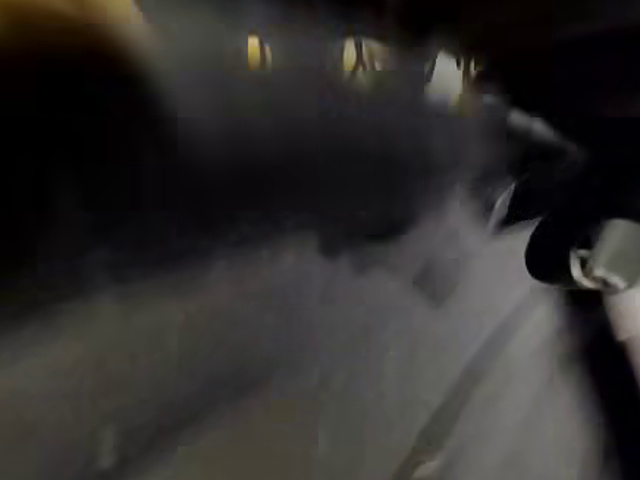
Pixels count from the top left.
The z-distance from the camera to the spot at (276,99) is 11 centimetres.
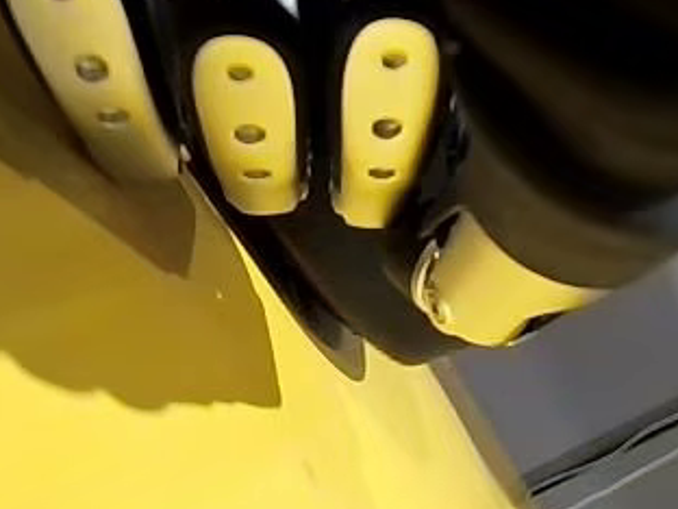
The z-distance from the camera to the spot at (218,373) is 11 centimetres.
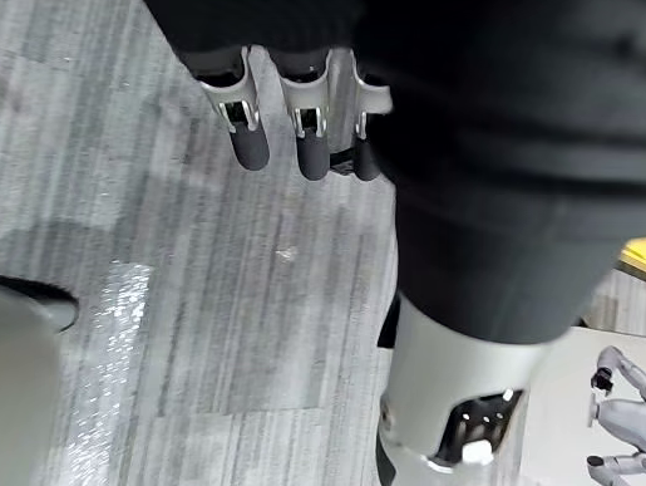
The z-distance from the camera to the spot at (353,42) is 7 centimetres.
